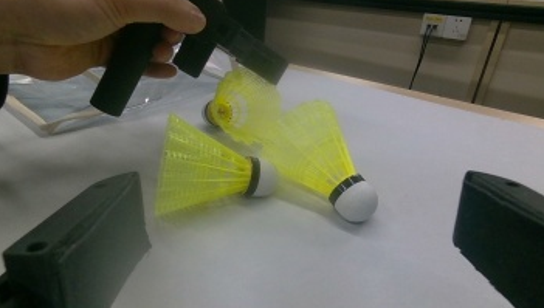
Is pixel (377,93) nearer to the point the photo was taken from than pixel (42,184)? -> no
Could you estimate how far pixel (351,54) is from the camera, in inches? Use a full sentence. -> Pixel (351,54) has a depth from the camera of 65.7 in.
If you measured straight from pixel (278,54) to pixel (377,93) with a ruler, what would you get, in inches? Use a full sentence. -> A string stretched from pixel (278,54) to pixel (377,93) would measure 8.4 in.
